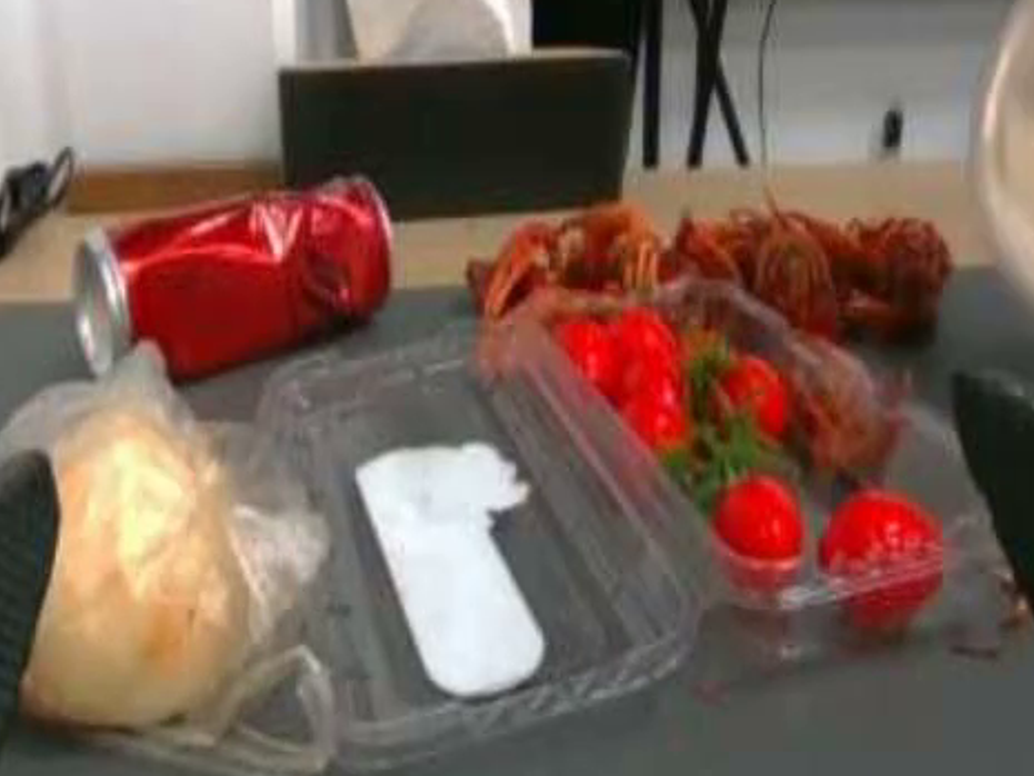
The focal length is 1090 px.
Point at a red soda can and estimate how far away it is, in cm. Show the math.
Position in the image: (227, 283)
Endpoints: (78, 318), (390, 249)
Apparent span = √((390 − 78)² + (318 − 249)²) = 320 px
True span ≈ 14.8 cm
Depth = focal length × true span / apparent span = 1090 × 14.8 / 320 = 50.4 cm
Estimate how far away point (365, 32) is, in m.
0.709
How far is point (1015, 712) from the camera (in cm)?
27.6
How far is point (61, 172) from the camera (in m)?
0.761
